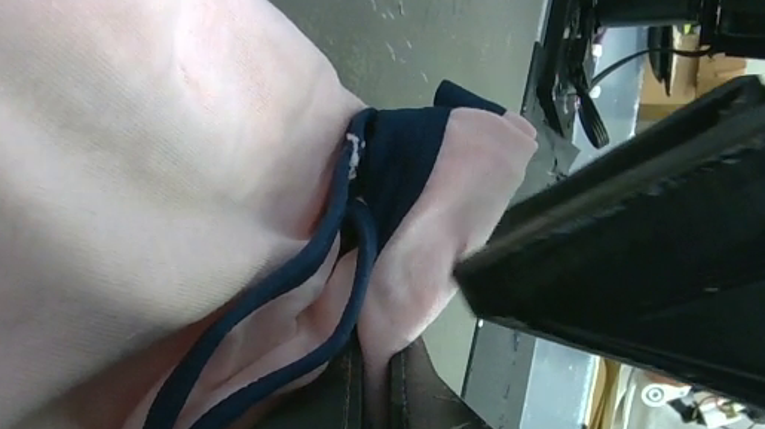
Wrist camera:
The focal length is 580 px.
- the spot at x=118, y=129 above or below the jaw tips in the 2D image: above
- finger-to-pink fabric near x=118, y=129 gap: 3.6 inches
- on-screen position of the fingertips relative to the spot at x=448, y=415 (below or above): above
